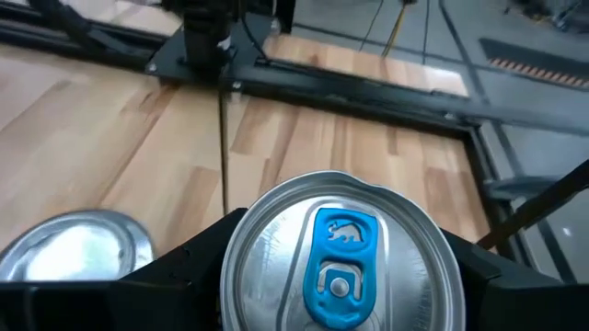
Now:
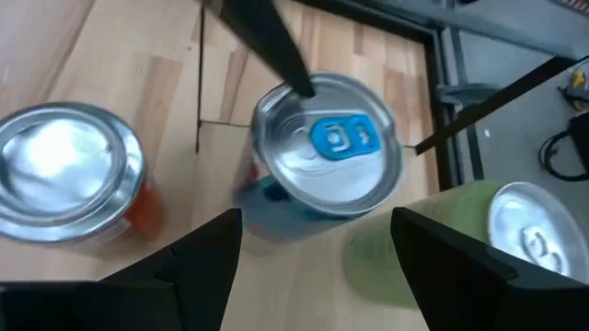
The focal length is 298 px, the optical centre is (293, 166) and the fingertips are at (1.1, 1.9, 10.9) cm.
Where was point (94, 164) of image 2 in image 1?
[100, 272]
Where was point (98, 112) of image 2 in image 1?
[119, 219]
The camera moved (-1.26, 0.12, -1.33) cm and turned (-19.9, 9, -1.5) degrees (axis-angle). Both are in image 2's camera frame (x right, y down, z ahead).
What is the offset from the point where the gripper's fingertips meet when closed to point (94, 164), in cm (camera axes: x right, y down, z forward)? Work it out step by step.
Match in image 1: (100, 272)
Lens distortion: small
With the camera's turn undone = (100, 272) rotated by (19.9, -9, 1.5) degrees = (39, 164)
Disparity in x = 39 - 94 = -55 px
Pixels from centre = 39 - 293 = -254 px
Depth = (focal length * move right - pixels from centre * move ahead) / disparity = (298 * (-1.26) - (-254) * (-1.33)) / (-55) = (-375.48 - 337.82) / (-55) = -713.3 / (-55) = 13.0 cm
Right of the camera = (x - centre x) * depth / focal length = (94 - 293) * 13.0 / 298 = -8.7 cm
Down from the camera = (y - centre y) * depth / focal length = (164 - 166) * 13.0 / 298 = -0.1 cm
From the fingertips = (right, down, depth) - fingertips = (-8.7, -0.1, 13.0) - (1.1, 1.9, 10.9) = (-9.8, -2.0, 2.1) cm
Would closing now pinch that exact spot? no
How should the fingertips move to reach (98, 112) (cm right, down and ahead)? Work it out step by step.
Match in image 1: (119, 219)
Lens distortion: small
With the camera's turn undone = (119, 219) rotated by (19.9, -9, 1.5) degrees = (49, 108)
Disparity in x = 49 - 98 = -49 px
Pixels from centre = 49 - 293 = -244 px
Depth = (focal length * move right - pixels from centre * move ahead) / disparity = (298 * (-1.26) - (-244) * (-1.33)) / (-49) = (-375.48 - 324.52) / (-49) = -700 / (-49) = 14.3 cm
Right of the camera = (x - centre x) * depth / focal length = (98 - 293) * 14.3 / 298 = -9.4 cm
Down from the camera = (y - centre y) * depth / focal length = (112 - 166) * 14.3 / 298 = -2.6 cm
From the fingertips = (right, down, depth) - fingertips = (-9.4, -2.6, 14.3) - (1.1, 1.9, 10.9) = (-10.5, -4.5, 3.4) cm
Would closing now pinch that exact spot? no
